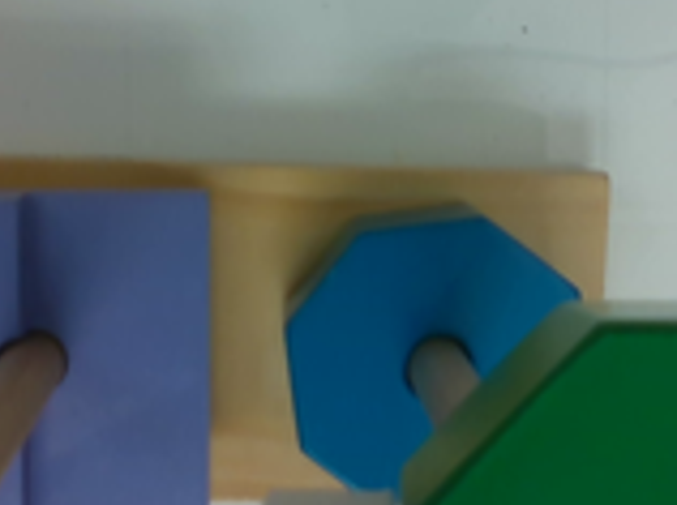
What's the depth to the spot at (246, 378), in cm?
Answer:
Depth: 33.7 cm.
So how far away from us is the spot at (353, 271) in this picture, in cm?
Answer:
I'd say 30.1 cm.
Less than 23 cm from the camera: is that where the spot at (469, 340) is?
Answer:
nope
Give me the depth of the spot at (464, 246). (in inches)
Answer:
The depth is 11.9 in.
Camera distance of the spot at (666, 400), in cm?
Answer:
Roughly 10.9 cm from the viewpoint.
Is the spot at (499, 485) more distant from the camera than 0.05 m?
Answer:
yep
